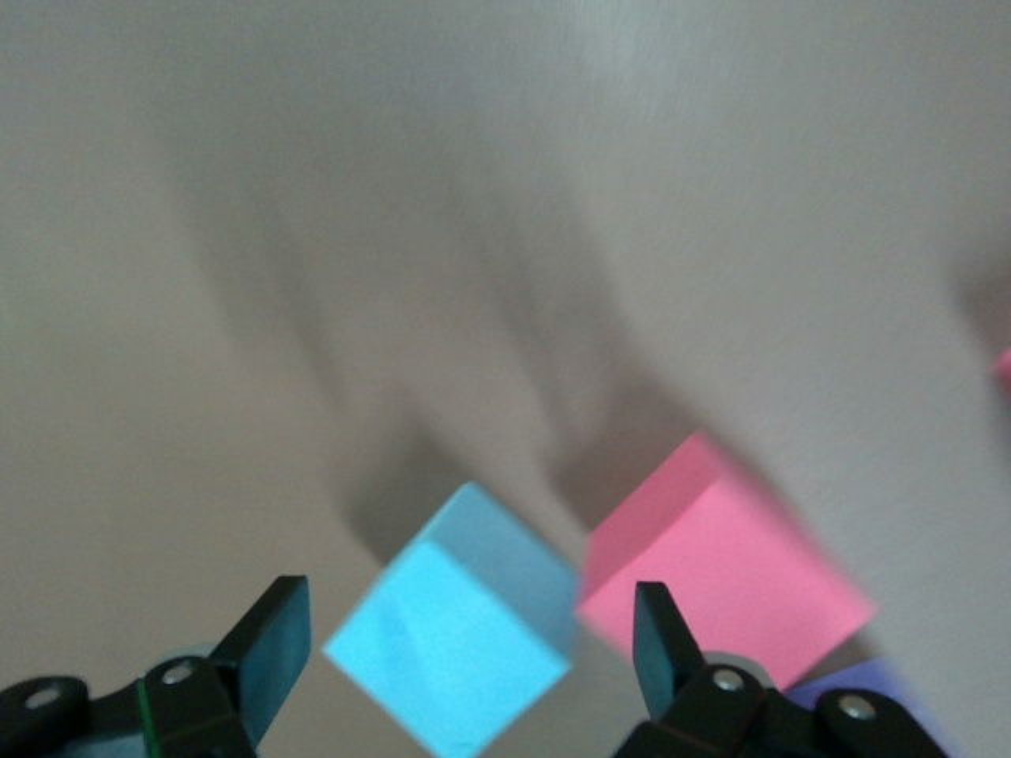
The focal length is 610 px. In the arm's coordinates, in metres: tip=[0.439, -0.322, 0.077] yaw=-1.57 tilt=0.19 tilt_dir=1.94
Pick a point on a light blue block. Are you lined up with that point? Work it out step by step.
Light blue block: at (455, 619)
Where the gripper would land: (521, 507)
Gap right in the image ≈ -0.013 m
Gap up in the image ≈ -0.017 m
Image right, in the arm's axes = (cos(yaw), sin(yaw)) = (cos(-1.57), sin(-1.57)) = (0.001, -1.000)
Image up, in the arm's axes = (-sin(yaw), cos(yaw)) = (1.000, 0.001)
Move = gap right × image right + gap up × image up = -0.013 × (0.001, -1.000) + (-0.017) × (1.000, 0.001) = (-0.017, 0.013) m
Target = tip + move = (0.439, -0.322) + (-0.017, 0.013) = (0.422, -0.309) m
Distance to move = √((-0.017)² + 0.013²) = 0.021 m
Lined up (within 0.02 m)? 0.021 ≥ 0.02, so no
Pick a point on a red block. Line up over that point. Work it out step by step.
Red block: at (725, 556)
Where the gripper would land: (521, 507)
Gap right in the image ≈ 0.069 m
Gap up in the image ≈ 0.011 m (as if seen from straight overhead; perspective puts the point's pixel below the landing spot)
Image right, in the arm's axes = (cos(yaw), sin(yaw)) = (cos(-1.57), sin(-1.57)) = (0.001, -1.000)
Image up, in the arm's axes = (-sin(yaw), cos(yaw)) = (1.000, 0.001)
Move = gap right × image right + gap up × image up = 0.069 × (0.001, -1.000) + 0.011 × (1.000, 0.001) = (0.011, -0.069) m
Target = tip + move = (0.439, -0.322) + (0.011, -0.069) = (0.450, -0.391) m
Distance to move = √(0.011² + (-0.069)²) = 0.070 m
Lined up to begin with (within 0.02 m)? 0.070 ≥ 0.02, so no
